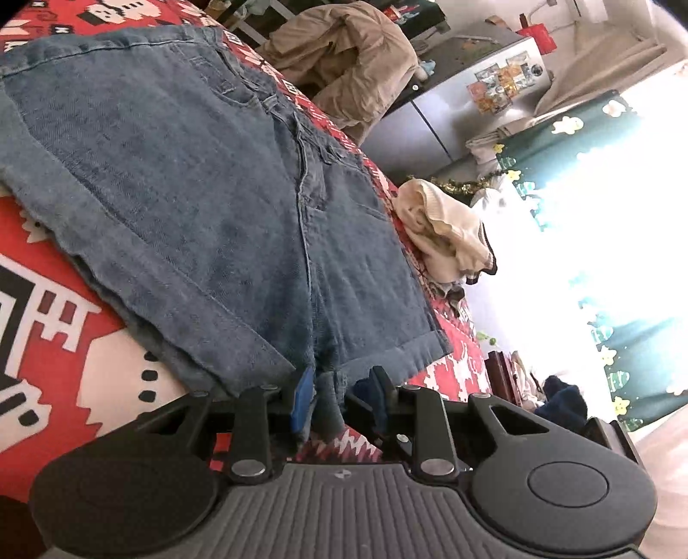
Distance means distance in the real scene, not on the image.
How far is pixel (x=237, y=96) located from pixel (x=324, y=424)? Answer in a sentence.
Answer: The real-world distance between pixel (x=237, y=96) and pixel (x=324, y=424) is approximately 29.8 centimetres.
Determine whether pixel (x=237, y=96) is positioned at a distance of less than 59 centimetres from the camera.
Answer: Yep.
Let me know the depth of pixel (x=324, y=424). Answer in a sentence.
Answer: Pixel (x=324, y=424) sits 18.1 centimetres from the camera.
